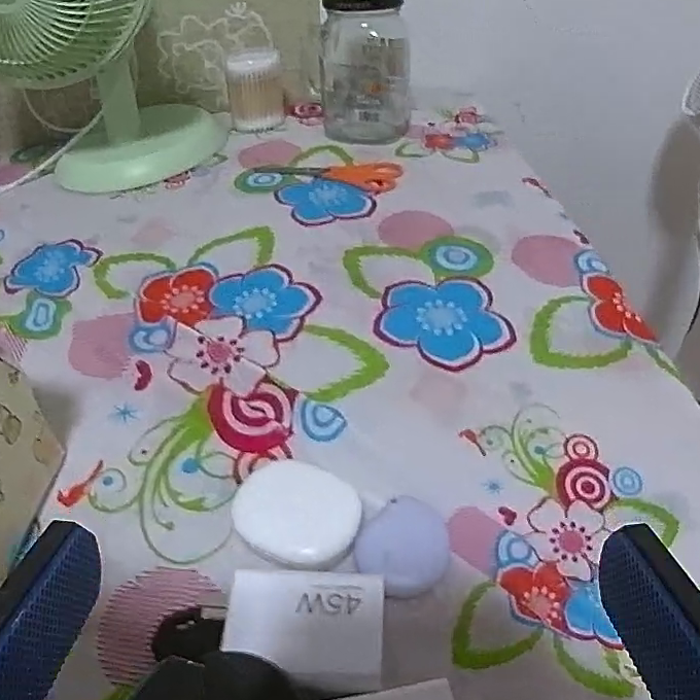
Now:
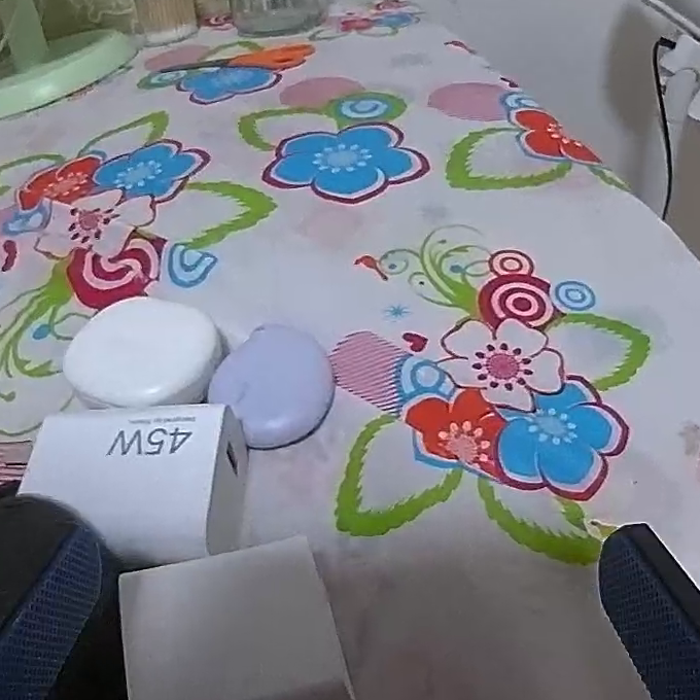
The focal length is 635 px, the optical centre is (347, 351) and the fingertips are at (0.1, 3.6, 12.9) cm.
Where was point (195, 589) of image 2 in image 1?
out of view
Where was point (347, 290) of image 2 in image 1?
[454, 463]
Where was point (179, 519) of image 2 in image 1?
[356, 664]
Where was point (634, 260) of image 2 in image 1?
[674, 449]
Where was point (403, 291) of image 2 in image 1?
[497, 468]
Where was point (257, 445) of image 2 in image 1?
[393, 595]
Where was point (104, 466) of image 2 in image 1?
[294, 621]
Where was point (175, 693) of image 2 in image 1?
out of view
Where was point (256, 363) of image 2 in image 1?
[392, 532]
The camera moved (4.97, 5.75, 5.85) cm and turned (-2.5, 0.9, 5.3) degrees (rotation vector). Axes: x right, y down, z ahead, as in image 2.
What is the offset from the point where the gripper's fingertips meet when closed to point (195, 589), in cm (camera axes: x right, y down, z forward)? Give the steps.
Match in image 1: out of view, so can't triangulate
Estimated depth ~ 12.9 cm
Right of the camera ~ -3.3 cm
Down from the camera ~ 5.2 cm
From the fingertips = (right, down, depth) - fingertips = (-3.3, 5.2, 12.9) - (0.1, 3.6, 12.9) = (-3.4, 1.6, 0.0) cm
Between the fingers? maybe
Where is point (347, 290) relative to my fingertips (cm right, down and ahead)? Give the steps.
Match in image 1: (454, 463)
Lens distortion: small
With the camera's turn undone = (454, 463) rotated by (2.5, -0.9, -5.3) degrees = (452, 425)
Parallax in y = 425 - 290 = 135 px
Pixels from centre = 425 - 351 = 74 px
Depth = (focal length * move down - pixels from centre * move ahead) / parallax = (635 * 5.75 - 74 * 5.85) / 135 = (3651.25 - 432.9) / 135 = 3218.35 / 135 = 23.8 cm
Right of the camera = (x - centre x) * depth / focal length = (347 - 347) * 23.8 / 635 = 0.0 cm
Down from the camera = (y - centre y) * depth / focal length = (290 - 351) * 23.8 / 635 = -2.3 cm
From the fingertips = (right, down, depth) - fingertips = (0.0, -2.3, 23.8) - (0.1, 3.6, 12.9) = (-0.1, -5.9, 10.9) cm
Between the fingers? no
